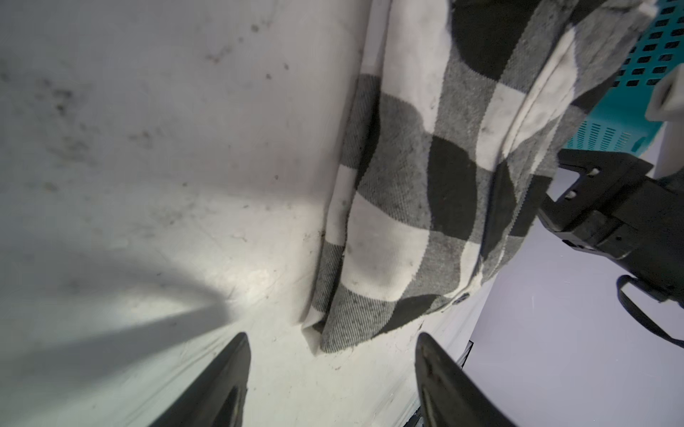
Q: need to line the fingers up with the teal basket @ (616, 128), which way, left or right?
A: right
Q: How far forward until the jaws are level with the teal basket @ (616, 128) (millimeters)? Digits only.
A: 216
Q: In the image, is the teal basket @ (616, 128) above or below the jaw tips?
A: above
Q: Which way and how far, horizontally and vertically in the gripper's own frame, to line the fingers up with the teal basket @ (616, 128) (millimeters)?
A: right by 319 and up by 44
